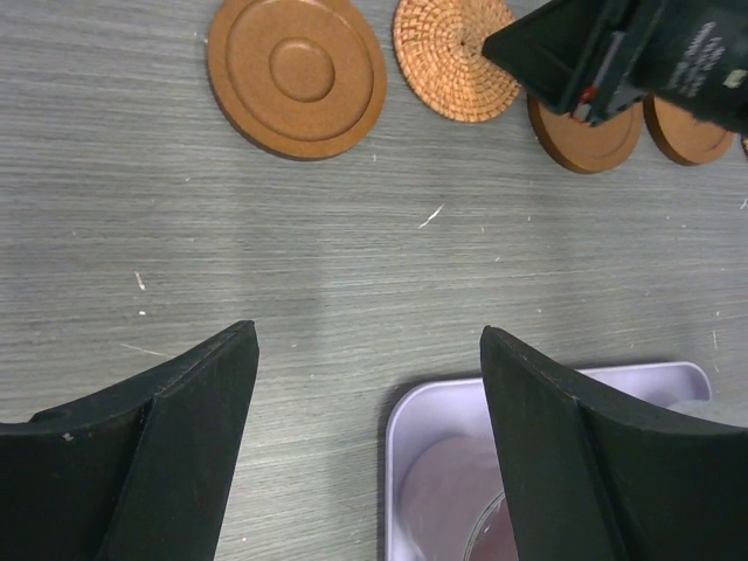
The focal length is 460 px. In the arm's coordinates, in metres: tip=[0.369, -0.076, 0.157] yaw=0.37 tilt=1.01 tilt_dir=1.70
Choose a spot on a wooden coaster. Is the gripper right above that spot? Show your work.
Wooden coaster: at (297, 69)
Where the gripper would land: (287, 326)
Error right in the image: about -0.002 m
Error up in the image: about 0.156 m
Image right, in the arm's axes = (cos(yaw), sin(yaw)) = (cos(0.37), sin(0.37)) = (0.932, 0.362)
Image up, in the arm's axes = (-sin(yaw), cos(yaw)) = (-0.362, 0.932)
Move = error right * image right + error up * image up = -0.002 * (0.932, 0.362) + 0.156 * (-0.362, 0.932) = (-0.058, 0.145) m
Target = tip + move = (0.369, -0.076) + (-0.058, 0.145) = (0.311, 0.069) m
Length of the move = sqrt((-0.058)^2 + 0.145^2) = 0.156 m
Lined up (within 0.02 m)? 0.156 >= 0.02, so no
